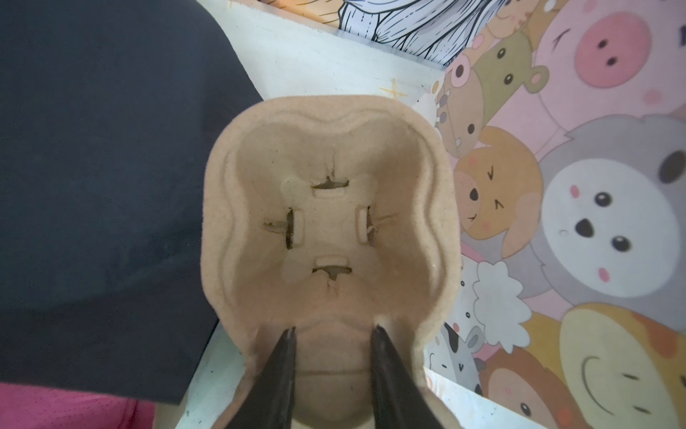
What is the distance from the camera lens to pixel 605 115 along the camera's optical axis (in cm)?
9.3

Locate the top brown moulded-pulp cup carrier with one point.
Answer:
(331, 222)

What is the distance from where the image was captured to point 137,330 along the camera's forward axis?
0.11 meters

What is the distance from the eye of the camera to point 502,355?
0.430 feet

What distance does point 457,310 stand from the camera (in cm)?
16.2

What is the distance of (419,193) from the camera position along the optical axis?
10.2cm

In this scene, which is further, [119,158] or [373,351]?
[119,158]

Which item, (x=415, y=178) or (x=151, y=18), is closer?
(x=415, y=178)

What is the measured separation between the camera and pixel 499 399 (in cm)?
13.3

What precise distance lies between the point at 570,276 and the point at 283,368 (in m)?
0.12

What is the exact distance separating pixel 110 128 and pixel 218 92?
2.28 inches

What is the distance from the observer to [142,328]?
106mm

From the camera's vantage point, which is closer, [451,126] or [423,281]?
[423,281]

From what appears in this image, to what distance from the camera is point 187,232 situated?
5.34 inches

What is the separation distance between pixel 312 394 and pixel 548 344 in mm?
109

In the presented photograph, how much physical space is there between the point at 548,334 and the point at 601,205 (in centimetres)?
5.8

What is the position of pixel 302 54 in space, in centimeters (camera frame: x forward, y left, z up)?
(24.4, 3.3, 14.4)

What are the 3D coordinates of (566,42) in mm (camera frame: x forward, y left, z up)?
(106, -102, 67)
